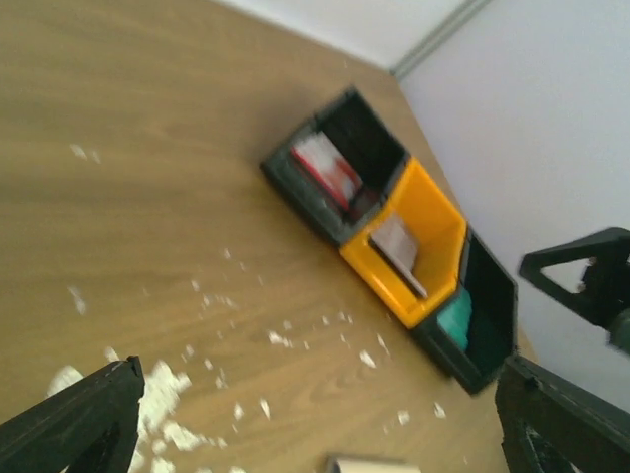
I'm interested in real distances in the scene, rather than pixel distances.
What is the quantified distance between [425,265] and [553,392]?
0.440 m

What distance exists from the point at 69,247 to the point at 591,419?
0.298m

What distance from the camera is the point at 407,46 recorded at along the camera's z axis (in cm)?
81.3

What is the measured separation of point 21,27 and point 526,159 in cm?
73.6

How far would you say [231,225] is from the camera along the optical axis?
0.370 metres

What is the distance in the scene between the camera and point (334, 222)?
406 mm

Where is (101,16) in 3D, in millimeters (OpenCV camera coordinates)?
(-207, -213, 380)

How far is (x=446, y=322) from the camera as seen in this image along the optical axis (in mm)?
502

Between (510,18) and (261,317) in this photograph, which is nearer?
(261,317)

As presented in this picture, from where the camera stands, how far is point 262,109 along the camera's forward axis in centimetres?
48.0

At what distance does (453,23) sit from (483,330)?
605mm

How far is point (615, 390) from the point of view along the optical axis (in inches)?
25.80

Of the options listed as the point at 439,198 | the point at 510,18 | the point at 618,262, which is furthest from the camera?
the point at 510,18

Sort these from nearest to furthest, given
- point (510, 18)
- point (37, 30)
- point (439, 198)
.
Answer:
point (37, 30) < point (439, 198) < point (510, 18)

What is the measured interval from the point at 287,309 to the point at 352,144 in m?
0.262

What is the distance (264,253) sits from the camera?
1.248 feet

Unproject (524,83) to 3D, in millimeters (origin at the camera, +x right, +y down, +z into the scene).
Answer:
(378, -275, 707)

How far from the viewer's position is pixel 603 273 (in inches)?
9.90

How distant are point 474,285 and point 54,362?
514 millimetres

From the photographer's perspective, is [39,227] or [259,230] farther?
[259,230]

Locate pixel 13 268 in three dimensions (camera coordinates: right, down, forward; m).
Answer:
(-0.188, 0.020, 0.242)

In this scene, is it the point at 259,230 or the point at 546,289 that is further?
the point at 259,230

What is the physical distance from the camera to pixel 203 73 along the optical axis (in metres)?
0.438
